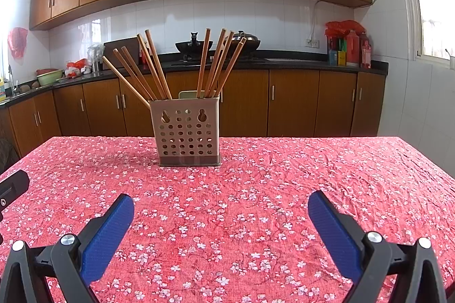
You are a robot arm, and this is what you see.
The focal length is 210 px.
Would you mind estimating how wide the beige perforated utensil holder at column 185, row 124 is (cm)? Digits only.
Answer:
12.5
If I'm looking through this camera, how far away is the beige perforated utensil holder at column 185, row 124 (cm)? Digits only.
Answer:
38.4
